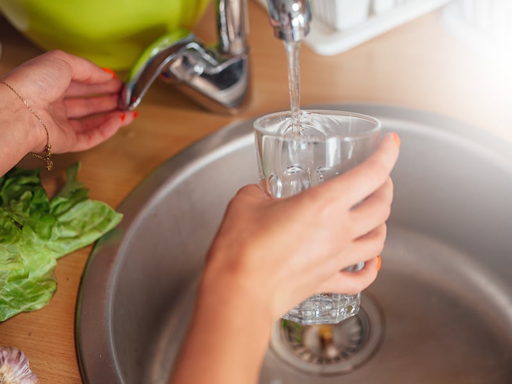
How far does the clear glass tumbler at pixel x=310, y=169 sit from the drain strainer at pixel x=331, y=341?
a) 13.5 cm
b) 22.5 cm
b
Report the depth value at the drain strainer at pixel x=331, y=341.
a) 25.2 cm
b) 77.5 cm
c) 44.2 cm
b
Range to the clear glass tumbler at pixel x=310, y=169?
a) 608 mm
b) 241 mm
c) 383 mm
a
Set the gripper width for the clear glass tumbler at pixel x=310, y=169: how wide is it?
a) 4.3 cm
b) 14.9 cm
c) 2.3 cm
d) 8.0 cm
d
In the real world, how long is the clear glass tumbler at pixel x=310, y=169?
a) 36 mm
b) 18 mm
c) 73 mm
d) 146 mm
d
